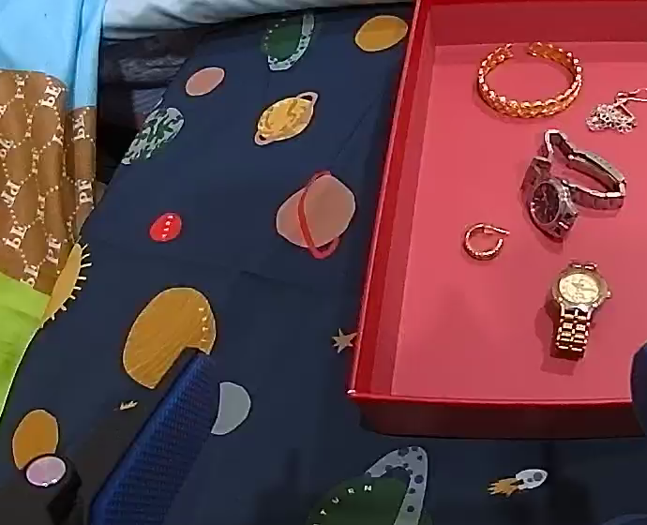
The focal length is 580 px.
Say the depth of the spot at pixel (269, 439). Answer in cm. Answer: 23.2 centimetres
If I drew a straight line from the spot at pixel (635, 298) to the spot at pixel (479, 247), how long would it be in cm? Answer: 7.3 centimetres
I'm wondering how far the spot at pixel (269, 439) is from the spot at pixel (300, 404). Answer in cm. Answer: 2.0 centimetres
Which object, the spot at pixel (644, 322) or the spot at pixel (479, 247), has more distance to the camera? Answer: The spot at pixel (479, 247)
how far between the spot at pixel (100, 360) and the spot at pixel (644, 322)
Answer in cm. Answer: 25.3 centimetres
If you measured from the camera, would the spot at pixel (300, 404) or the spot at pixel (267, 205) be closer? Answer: The spot at pixel (300, 404)
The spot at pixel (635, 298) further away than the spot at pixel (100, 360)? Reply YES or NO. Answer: NO
